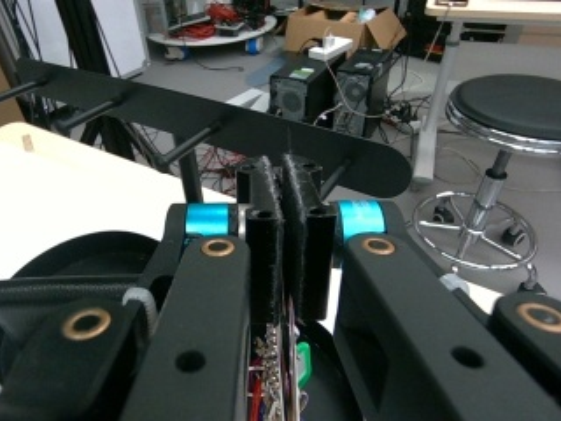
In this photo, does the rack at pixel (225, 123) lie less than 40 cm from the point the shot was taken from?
Yes.
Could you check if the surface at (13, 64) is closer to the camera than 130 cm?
No.
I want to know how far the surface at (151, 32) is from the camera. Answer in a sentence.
It's 260 cm away.
